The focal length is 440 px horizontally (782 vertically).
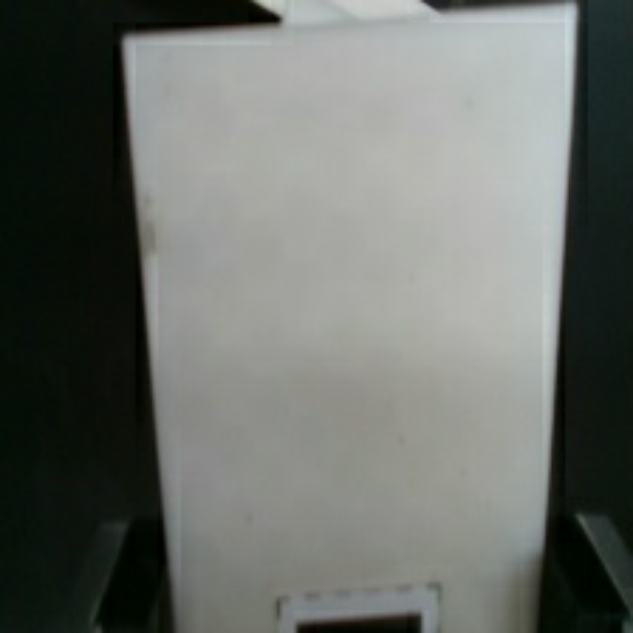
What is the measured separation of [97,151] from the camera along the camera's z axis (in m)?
0.218

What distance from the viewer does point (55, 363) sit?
9.40 inches

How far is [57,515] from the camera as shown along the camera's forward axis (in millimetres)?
257

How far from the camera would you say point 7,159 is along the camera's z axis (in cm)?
21.6

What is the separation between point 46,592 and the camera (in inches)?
10.51

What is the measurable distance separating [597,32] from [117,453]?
0.932 feet

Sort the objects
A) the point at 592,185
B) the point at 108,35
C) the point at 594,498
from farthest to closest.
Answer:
1. the point at 594,498
2. the point at 592,185
3. the point at 108,35

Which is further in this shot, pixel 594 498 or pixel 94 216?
pixel 594 498

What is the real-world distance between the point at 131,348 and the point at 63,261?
4.1 centimetres

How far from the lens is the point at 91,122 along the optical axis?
8.49 inches

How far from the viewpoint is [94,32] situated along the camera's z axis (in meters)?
0.207

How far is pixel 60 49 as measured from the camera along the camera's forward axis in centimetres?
20.8

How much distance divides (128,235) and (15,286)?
60mm

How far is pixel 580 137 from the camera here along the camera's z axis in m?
0.235

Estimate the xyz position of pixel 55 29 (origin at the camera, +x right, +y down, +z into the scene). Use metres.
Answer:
(-0.123, -0.073, 0.206)

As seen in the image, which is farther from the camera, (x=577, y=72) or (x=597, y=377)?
(x=597, y=377)

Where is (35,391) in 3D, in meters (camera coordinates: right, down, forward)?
(-0.154, 0.024, 0.241)

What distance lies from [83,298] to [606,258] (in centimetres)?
28.3

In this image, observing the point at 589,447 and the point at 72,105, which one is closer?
the point at 72,105

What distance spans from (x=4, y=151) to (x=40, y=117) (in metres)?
0.021

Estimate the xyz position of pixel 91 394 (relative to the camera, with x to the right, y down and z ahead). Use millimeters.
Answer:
(-125, 25, 244)

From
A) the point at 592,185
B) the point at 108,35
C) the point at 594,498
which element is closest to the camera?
the point at 108,35

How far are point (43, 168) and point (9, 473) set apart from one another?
0.337 feet
